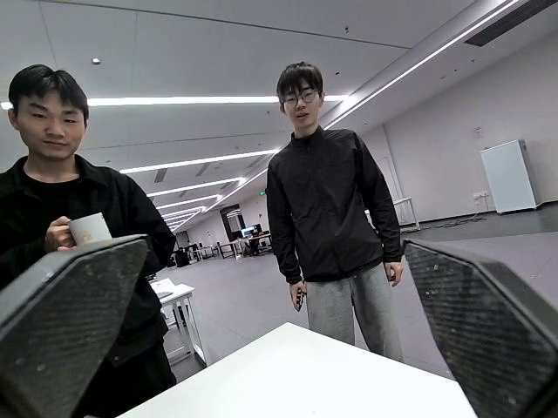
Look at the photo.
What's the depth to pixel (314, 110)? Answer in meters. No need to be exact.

0.97 meters.

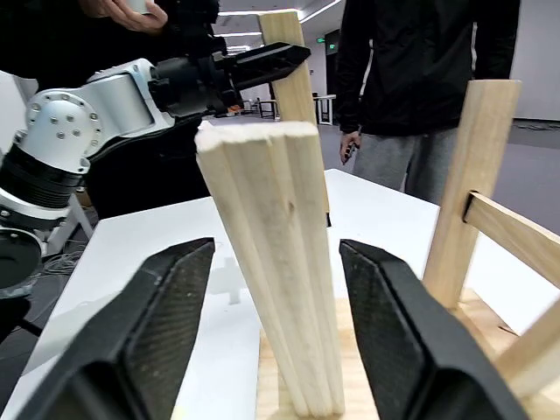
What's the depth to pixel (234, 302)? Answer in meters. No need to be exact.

0.34 meters.

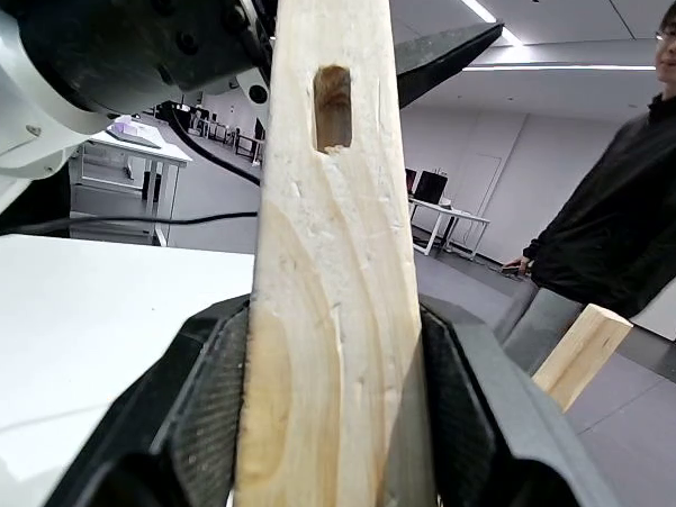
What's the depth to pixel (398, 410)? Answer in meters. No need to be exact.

0.07 meters.

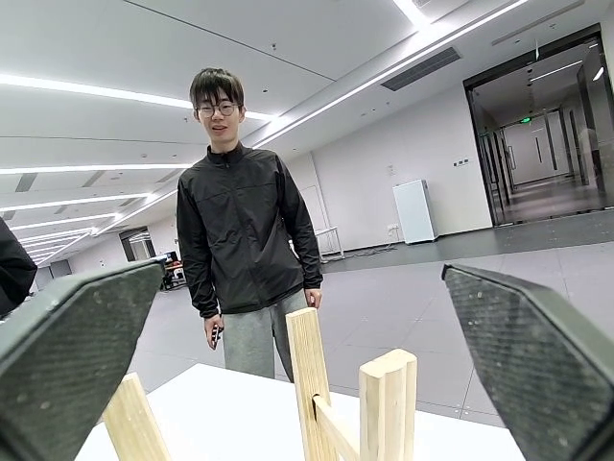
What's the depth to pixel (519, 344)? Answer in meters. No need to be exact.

0.06 meters.

